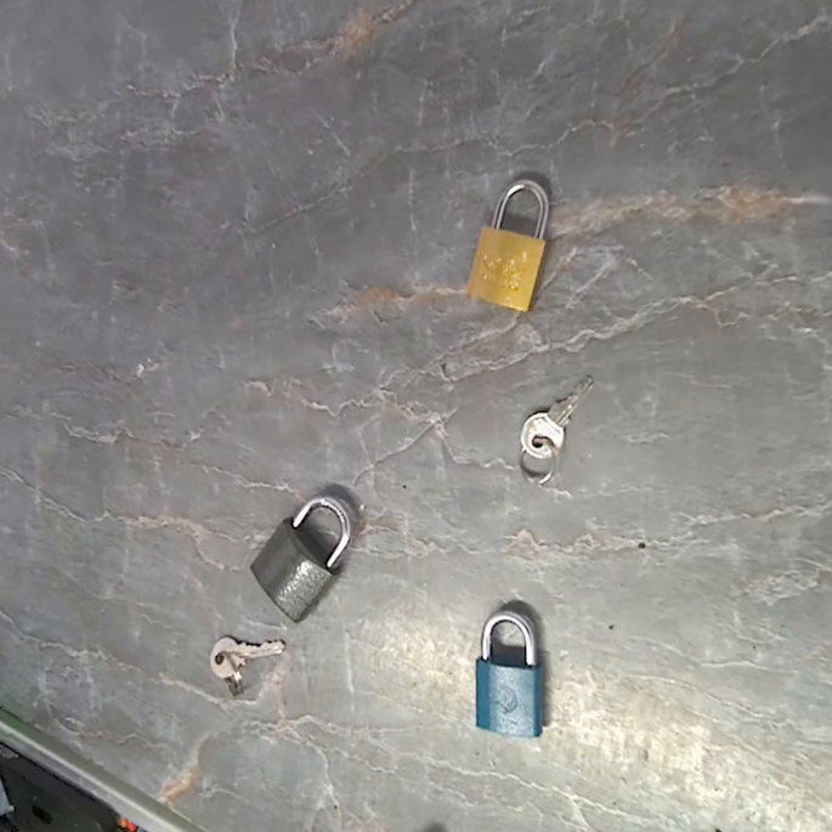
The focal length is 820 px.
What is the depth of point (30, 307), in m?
0.427
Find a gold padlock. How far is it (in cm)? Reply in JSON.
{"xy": [509, 255], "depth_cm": 29.3}
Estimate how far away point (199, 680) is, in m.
0.385
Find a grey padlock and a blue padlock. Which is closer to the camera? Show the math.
Grey padlock: pixel (305, 559), depth ≈ 33.9 cm
Blue padlock: pixel (509, 678), depth ≈ 30.2 cm
Compare the depths: 30.2 < 33.9
Closer to the camera: blue padlock
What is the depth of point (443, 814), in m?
0.328
